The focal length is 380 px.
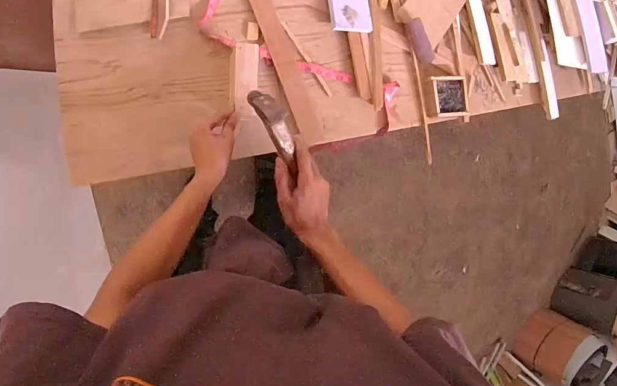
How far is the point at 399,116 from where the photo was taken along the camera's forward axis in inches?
32.45

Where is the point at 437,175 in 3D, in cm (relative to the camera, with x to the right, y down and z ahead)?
(64.7, -7.3, 181.1)

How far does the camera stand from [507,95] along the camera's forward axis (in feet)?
3.06

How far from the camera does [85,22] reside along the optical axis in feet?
1.86

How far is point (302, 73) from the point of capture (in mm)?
722

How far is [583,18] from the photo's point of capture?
33.33 inches

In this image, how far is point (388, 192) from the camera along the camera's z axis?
1.76 m

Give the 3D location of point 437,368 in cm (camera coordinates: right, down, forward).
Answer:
(13.8, 18.1, 34.5)

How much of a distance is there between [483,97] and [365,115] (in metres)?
0.37

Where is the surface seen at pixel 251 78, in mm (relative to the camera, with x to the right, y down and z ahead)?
(-97, -199, 633)

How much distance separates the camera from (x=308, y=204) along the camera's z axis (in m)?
0.56

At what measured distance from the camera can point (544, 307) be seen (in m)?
2.09

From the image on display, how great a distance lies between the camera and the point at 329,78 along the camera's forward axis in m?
0.76
